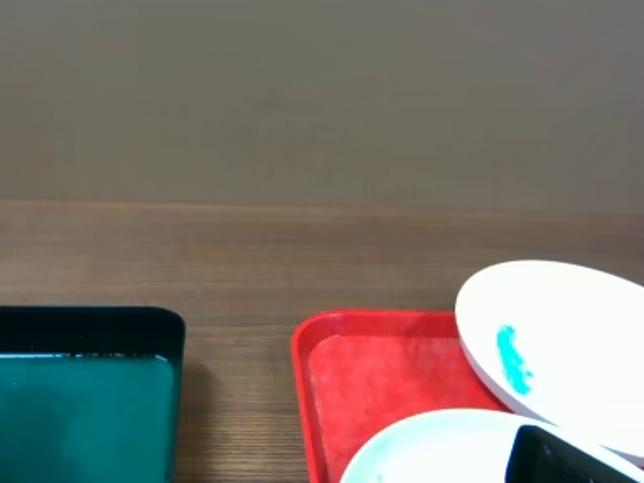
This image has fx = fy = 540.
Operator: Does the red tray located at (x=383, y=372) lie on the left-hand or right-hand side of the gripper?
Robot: Right for the red tray located at (x=383, y=372).
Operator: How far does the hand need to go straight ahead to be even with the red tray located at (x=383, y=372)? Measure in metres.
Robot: Roughly 0.228 m ahead of the tips.
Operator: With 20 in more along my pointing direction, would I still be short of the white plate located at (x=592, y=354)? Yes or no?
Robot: No.
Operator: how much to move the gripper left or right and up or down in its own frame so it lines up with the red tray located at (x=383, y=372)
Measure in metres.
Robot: To line the gripper up with the red tray located at (x=383, y=372) in its own frame, it should move 0.096 m to the right and 0.154 m down.
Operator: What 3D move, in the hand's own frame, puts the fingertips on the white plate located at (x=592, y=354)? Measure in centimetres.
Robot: Shift 25.2 cm to the right, 15.2 cm down and 24.5 cm forward.
